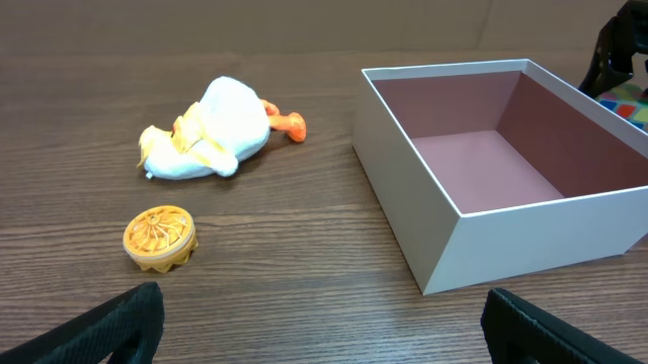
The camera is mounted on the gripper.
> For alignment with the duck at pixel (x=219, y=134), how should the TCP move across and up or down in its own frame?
You'd move 9.8 centimeters left and 2.1 centimeters down.
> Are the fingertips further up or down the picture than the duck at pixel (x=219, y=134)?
In the picture, the fingertips appear further down.
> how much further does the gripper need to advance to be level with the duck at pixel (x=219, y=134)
Roughly 22.0 centimeters ahead of the tips.
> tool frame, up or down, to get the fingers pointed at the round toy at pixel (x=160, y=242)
Go down.
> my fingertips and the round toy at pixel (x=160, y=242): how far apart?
My estimate: 19.3 centimeters.
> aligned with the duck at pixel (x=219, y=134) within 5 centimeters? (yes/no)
no
